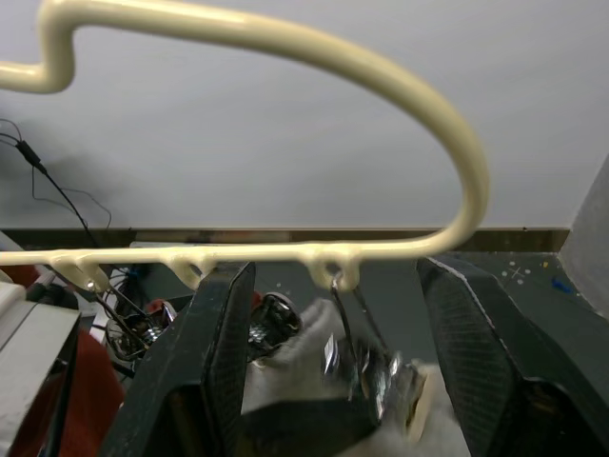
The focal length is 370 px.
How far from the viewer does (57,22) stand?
94mm

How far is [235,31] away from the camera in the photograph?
0.275 feet

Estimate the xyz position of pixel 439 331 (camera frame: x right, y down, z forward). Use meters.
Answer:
(0.034, 0.026, 0.094)

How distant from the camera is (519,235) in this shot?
0.95 metres

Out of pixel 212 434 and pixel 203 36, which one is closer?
pixel 212 434

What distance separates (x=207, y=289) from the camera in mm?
81

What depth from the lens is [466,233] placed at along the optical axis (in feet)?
0.45

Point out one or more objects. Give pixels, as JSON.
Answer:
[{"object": "metal clip", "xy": [367, 366]}]

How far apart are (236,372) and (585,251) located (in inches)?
40.75

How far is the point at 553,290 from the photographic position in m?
0.90

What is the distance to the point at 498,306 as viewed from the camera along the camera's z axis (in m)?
0.07

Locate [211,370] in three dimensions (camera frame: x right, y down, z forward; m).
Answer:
(-0.015, 0.023, 0.062)

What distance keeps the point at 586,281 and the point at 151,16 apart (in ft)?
3.51

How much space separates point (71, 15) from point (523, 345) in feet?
0.41

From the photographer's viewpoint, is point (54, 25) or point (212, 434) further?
point (54, 25)

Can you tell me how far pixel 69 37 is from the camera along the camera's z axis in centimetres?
10.1
